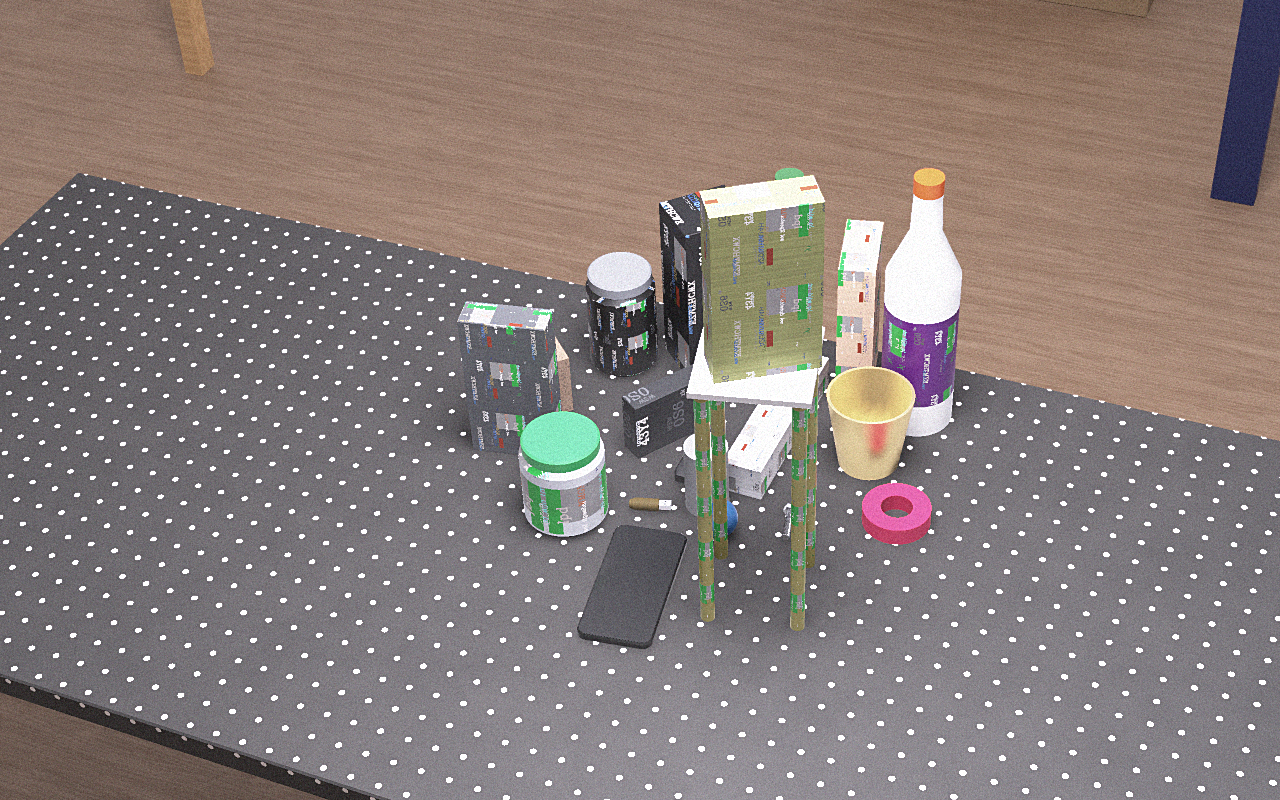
**Question:** Which object has the greater depth, the spot at pixel (x=1216, y=350) or the cup at (x=869, y=420)?
a. the cup at (x=869, y=420)
b. the spot at pixel (x=1216, y=350)
**Answer:** b. the spot at pixel (x=1216, y=350)

**Question:** Find out if the jar at (x=563, y=474) is farther than 4 m from the camera
a. No
b. Yes
**Answer:** a. No

**Question:** At what distance from the camera does the spot at pixel (x=958, y=359) appear?
a. 1.96 m
b. 3.39 m
c. 5.86 m
**Answer:** b. 3.39 m

**Question:** Estimate the true distance between the jar at (x=563, y=474) and the cup at (x=869, y=420).
a. 0.51 m
b. 0.34 m
c. 1.12 m
d. 0.75 m
**Answer:** b. 0.34 m

